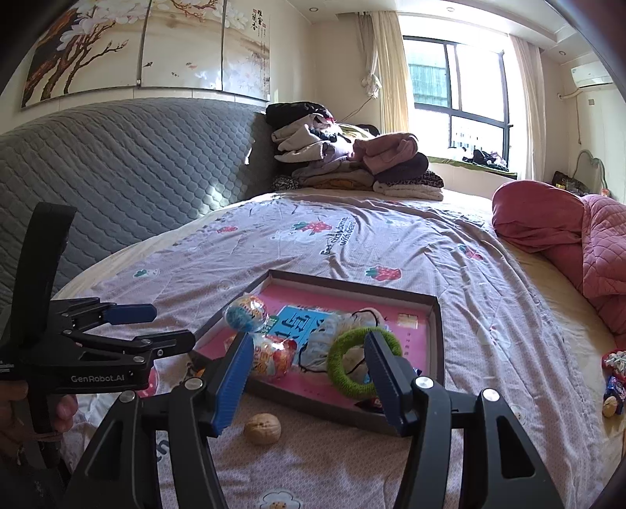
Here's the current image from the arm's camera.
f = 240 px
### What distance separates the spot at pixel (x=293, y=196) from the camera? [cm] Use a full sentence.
Looking through the camera, the spot at pixel (x=293, y=196) is about 105.7cm away.

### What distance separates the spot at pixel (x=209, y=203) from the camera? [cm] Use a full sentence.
Looking through the camera, the spot at pixel (x=209, y=203) is about 99.0cm away.

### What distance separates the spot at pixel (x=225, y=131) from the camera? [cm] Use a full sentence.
Looking through the camera, the spot at pixel (x=225, y=131) is about 102.3cm away.

